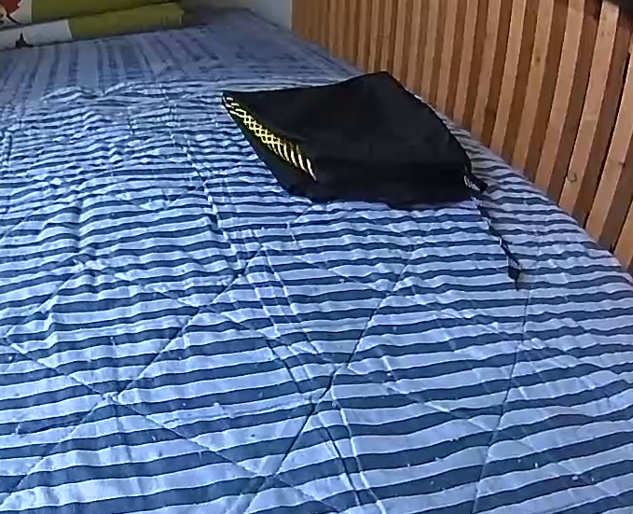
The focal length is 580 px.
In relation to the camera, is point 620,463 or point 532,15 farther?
point 532,15

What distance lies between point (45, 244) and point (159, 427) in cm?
23.5

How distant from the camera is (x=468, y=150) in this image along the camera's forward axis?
755 millimetres

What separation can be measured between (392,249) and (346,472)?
9.79 inches

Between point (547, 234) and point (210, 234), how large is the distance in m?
0.354

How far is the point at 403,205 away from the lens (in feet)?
1.898

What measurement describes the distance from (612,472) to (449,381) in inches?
5.02

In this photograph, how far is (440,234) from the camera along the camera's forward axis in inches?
21.32

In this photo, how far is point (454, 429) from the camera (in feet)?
1.087

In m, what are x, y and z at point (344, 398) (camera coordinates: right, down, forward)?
(0.018, 0.083, 0.339)

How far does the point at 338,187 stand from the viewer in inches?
22.14

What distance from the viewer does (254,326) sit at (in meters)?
0.388

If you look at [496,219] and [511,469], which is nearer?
[511,469]

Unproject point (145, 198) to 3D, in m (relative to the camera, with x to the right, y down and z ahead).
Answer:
(-0.157, -0.059, 0.528)

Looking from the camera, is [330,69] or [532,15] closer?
[532,15]

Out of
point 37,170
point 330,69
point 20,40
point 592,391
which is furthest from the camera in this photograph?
point 20,40

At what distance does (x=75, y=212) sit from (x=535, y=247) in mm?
444

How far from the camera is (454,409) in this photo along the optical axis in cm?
34.5

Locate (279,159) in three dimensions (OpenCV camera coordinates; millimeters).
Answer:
(-34, -101, 592)

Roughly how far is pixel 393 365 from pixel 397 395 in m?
0.029

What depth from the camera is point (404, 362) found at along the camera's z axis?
38.0 cm

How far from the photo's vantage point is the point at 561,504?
294 millimetres

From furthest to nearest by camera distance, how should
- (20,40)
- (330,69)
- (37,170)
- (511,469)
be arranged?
1. (20,40)
2. (330,69)
3. (37,170)
4. (511,469)
